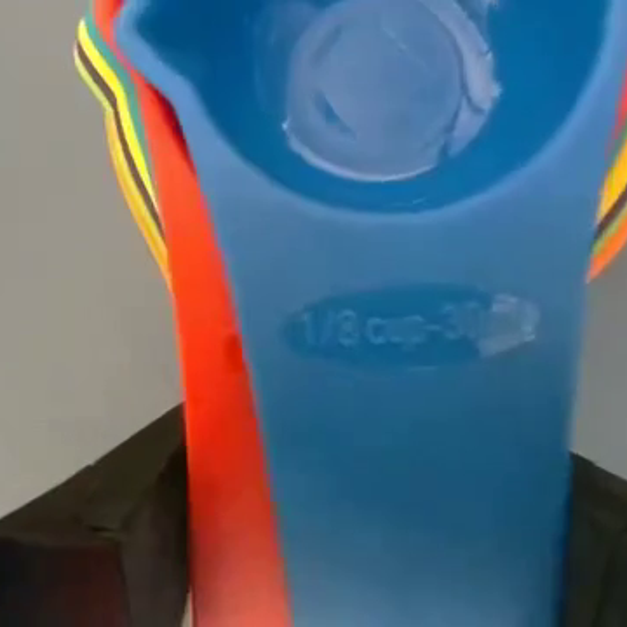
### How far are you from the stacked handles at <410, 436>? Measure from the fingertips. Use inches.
The fingertips are 1.4 in from the stacked handles at <410, 436>.

